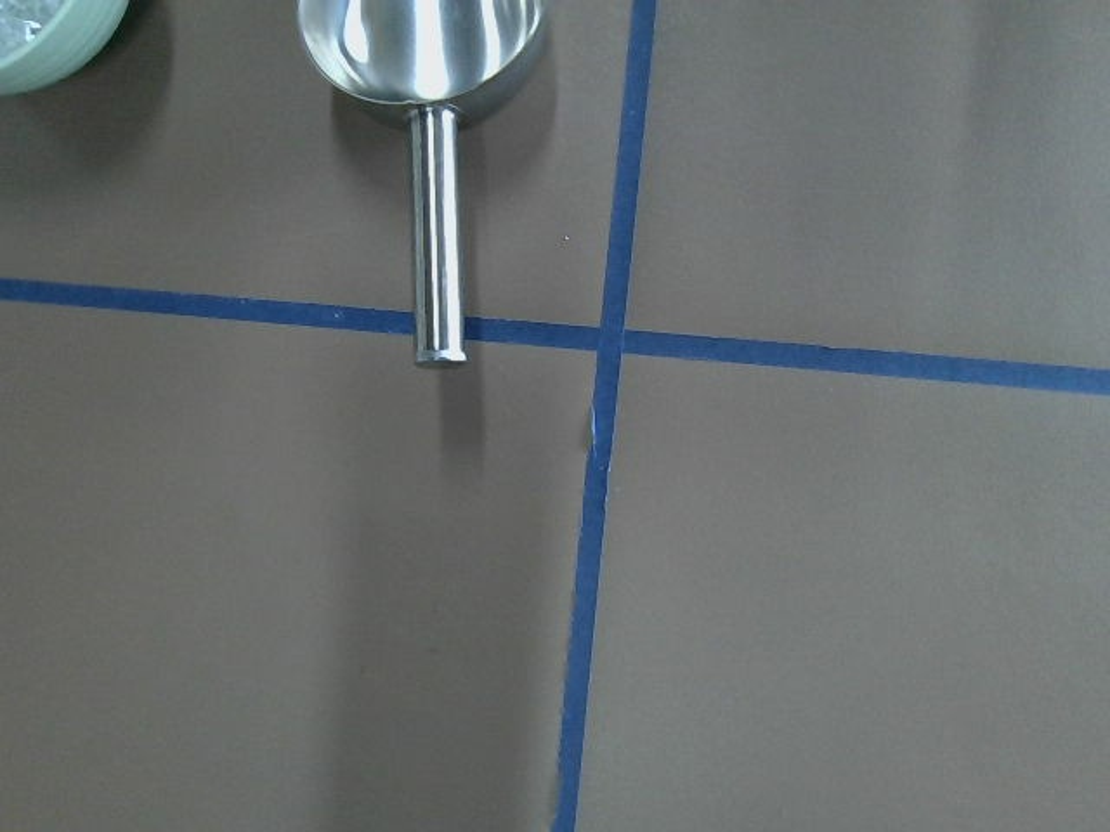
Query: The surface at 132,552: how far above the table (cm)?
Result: around 0.0 cm
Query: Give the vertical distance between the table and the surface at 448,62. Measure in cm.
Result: around 2.4 cm
